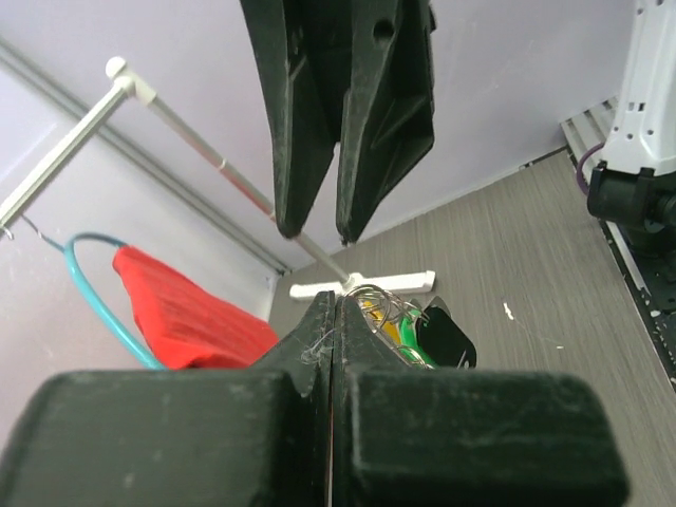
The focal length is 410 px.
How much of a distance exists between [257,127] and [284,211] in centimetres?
68.8

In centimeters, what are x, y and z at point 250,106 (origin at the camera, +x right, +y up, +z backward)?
(-16.4, 27.9, -77.0)

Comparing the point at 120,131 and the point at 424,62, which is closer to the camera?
the point at 424,62

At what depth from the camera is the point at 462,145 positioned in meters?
0.793

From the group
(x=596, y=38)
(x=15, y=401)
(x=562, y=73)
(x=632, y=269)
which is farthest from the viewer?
(x=562, y=73)

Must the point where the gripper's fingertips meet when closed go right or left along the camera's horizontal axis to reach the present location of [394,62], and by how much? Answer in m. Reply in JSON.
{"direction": "right", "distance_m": 0.027}

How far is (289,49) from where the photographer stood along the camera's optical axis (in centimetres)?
16.9

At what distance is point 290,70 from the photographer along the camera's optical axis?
0.558ft

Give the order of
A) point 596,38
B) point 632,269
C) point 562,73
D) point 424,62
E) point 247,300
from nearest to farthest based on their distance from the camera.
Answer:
point 424,62, point 632,269, point 596,38, point 562,73, point 247,300

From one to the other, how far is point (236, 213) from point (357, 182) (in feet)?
2.849

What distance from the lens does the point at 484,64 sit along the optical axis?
2.231 ft

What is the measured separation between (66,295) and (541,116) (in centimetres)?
87.7

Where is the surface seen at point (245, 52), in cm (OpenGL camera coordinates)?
(-15.9, 34.6, -70.1)

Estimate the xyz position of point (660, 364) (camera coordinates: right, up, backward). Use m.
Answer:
(0.356, -0.121, -0.452)

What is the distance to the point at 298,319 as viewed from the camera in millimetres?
913

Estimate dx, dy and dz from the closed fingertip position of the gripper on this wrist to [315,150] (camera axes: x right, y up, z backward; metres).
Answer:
(-0.009, 0.065, -0.042)

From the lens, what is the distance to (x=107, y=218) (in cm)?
77.5

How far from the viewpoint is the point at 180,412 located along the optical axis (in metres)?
0.032

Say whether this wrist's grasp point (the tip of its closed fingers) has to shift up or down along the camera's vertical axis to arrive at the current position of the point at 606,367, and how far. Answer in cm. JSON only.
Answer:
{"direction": "down", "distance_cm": 11.5}

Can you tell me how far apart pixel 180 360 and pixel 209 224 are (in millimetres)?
633

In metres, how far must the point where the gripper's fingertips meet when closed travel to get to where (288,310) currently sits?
0.826

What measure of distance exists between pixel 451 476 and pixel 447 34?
2.427ft

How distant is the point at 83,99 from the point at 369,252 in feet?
2.091

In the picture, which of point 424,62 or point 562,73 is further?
point 562,73

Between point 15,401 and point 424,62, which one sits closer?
point 424,62

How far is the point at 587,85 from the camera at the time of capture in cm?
69.0

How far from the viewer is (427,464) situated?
30 millimetres
